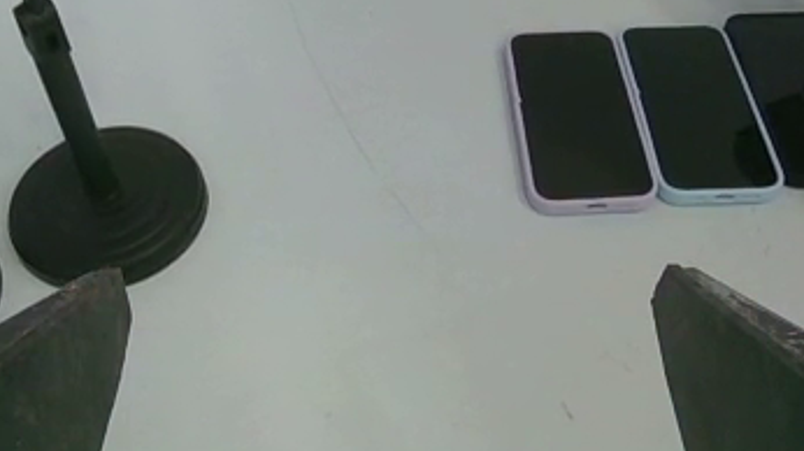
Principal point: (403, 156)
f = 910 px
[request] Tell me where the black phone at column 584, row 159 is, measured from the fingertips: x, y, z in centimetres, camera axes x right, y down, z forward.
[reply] 11.0, -1.6, 39.5
